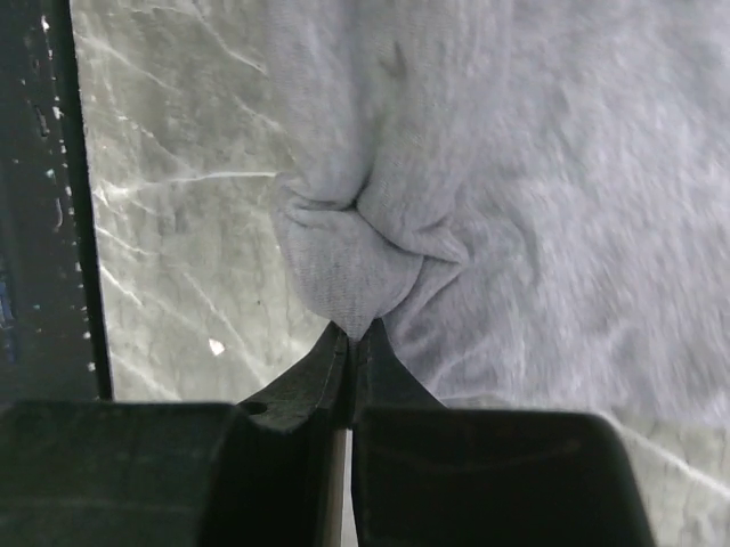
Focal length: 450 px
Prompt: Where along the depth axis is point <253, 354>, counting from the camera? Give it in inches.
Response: ~8.9 inches

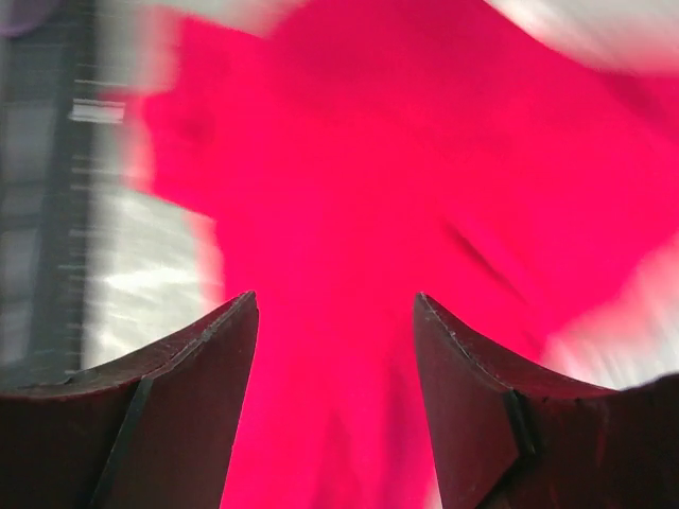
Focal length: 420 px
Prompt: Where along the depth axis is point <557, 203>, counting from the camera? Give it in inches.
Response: ~10.2 inches

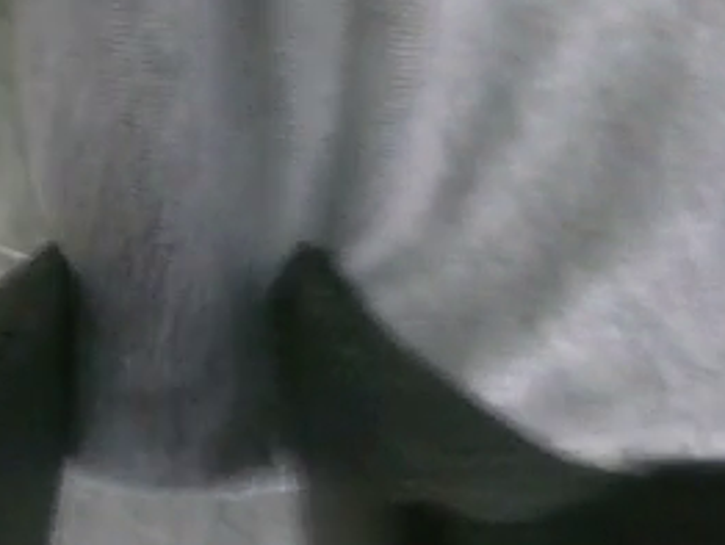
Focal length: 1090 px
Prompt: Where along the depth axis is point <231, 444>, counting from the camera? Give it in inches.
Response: ~6.4 inches

